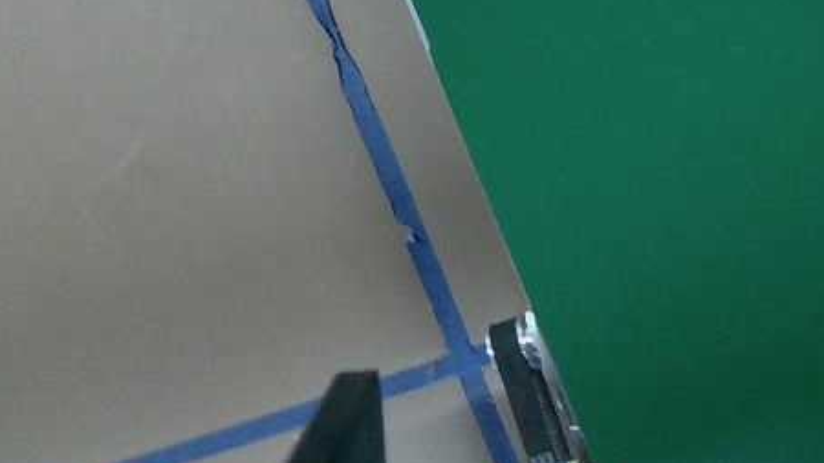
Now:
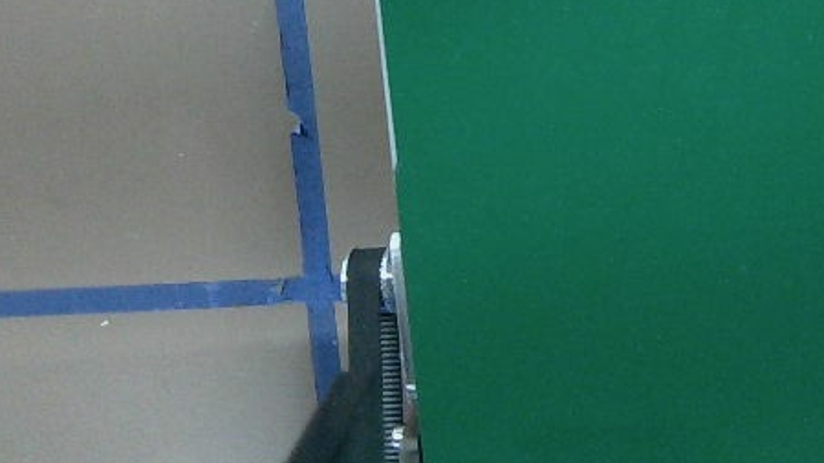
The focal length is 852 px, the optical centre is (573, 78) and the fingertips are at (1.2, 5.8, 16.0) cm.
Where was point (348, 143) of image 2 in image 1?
[456, 236]
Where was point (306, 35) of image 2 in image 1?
[396, 159]
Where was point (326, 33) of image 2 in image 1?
[412, 153]
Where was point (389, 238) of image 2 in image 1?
[520, 310]
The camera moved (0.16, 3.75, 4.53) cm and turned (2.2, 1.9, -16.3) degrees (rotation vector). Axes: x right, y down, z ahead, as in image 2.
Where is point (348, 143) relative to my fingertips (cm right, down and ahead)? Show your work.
Match in image 1: (456, 236)
Lens distortion: small
Corrected for the turn = (456, 236) rotated by (-2.2, -1.9, 16.3) degrees = (382, 227)
Shift in y = 227 − 143 = 84 px
Pixels from centre = 227 − 78 = 149 px
Depth = (focal length × move down − pixels from centre × move ahead) / shift = (852 × 3.75 − 149 × 4.53) / 84 = (3195 − 674.97) / 84 = 2520.03 / 84 = 30.0 cm
Right of the camera = (x − centre x) × depth / focal length = (348 − 573) × 30.0 / 852 = -7.9 cm
Down from the camera = (y − centre y) × depth / focal length = (143 − 78) × 30.0 / 852 = 2.3 cm
Offset = (right, down, depth) − fingertips = (-7.9, 2.3, 30.0) − (1.2, 5.8, 16.0) = (-9.1, -3.5, 14.0) cm
Would the fingertips close on that exact spot? no
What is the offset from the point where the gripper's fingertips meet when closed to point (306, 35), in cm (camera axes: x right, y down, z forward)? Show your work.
Match in image 1: (396, 159)
Lens distortion: small
Corrected for the turn = (396, 159) rotated by (-2.2, -1.9, 16.3) degrees = (346, 135)
Shift in y = 135 − 35 = 100 px
Pixels from centre = 135 − 78 = 57 px
Depth = (focal length × move down − pixels from centre × move ahead) / shift = (852 × 3.75 − 57 × 4.53) / 100 = (3195 − 258.21) / 100 = 2936.79 / 100 = 29.4 cm
Right of the camera = (x − centre x) × depth / focal length = (306 − 573) × 29.4 / 852 = -9.2 cm
Down from the camera = (y − centre y) × depth / focal length = (35 − 78) × 29.4 / 852 = -1.5 cm
Offset = (right, down, depth) − fingertips = (-9.2, -1.5, 29.4) − (1.2, 5.8, 16.0) = (-10.4, -7.3, 13.4) cm
Would the fingertips close on that exact spot? no
